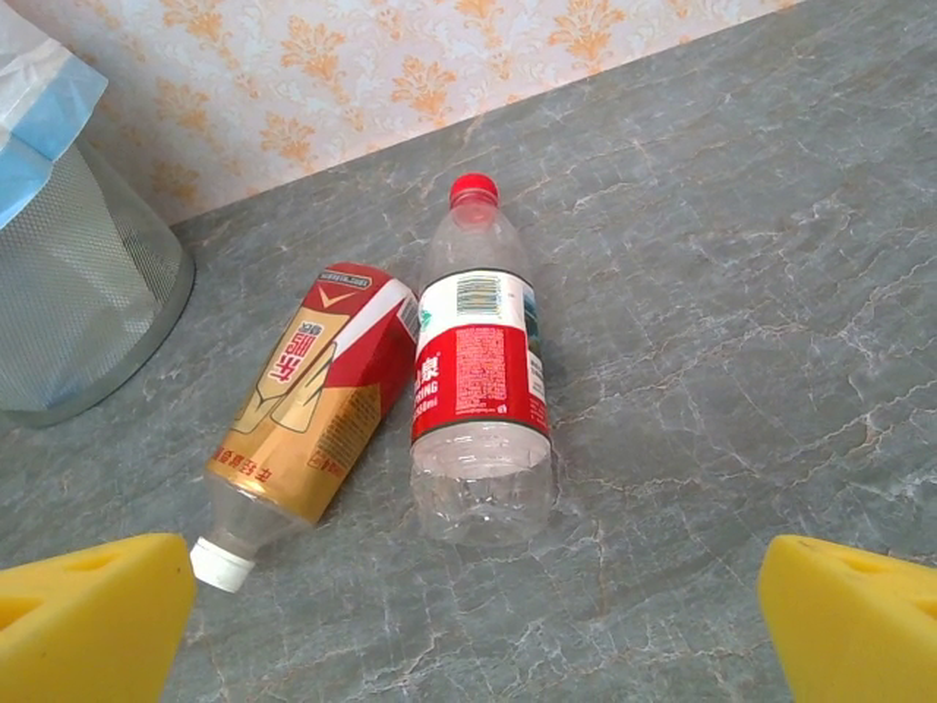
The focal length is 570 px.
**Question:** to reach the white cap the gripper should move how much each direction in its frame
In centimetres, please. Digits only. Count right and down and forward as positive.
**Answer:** -12.2, 14.2, 13.1

